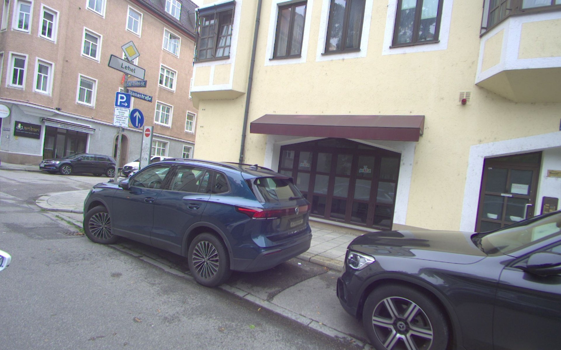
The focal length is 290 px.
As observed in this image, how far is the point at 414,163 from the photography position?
746cm

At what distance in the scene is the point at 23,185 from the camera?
11.0m

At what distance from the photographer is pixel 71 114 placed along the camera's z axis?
21.0 meters

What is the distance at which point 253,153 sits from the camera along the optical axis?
9934 millimetres

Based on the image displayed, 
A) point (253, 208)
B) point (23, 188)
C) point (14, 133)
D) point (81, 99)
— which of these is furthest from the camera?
point (81, 99)

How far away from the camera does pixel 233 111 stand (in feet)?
34.2

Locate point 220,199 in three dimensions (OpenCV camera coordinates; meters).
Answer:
(-0.83, 0.21, 3.90)

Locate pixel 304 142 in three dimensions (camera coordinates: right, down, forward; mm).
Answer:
(739, -1274, 9436)

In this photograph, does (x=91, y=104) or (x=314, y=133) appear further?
(x=91, y=104)

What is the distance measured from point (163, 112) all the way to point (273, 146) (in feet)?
74.2

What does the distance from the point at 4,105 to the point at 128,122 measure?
16745 millimetres

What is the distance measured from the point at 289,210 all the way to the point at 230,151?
22.4 feet

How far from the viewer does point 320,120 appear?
27.4ft

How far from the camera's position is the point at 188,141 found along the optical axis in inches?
1207

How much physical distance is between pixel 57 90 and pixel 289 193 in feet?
74.7

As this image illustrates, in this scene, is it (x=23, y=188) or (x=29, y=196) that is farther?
(x=23, y=188)

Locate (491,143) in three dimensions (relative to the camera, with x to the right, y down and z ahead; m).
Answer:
(4.85, -0.88, 6.65)

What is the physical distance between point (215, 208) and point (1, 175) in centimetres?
1527

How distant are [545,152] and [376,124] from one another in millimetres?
3676

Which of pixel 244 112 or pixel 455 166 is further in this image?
pixel 244 112

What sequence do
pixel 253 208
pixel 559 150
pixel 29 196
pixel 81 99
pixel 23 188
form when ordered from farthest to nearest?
pixel 81 99, pixel 23 188, pixel 29 196, pixel 559 150, pixel 253 208

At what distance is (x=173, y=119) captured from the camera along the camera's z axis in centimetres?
2886

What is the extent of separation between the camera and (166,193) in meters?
4.40
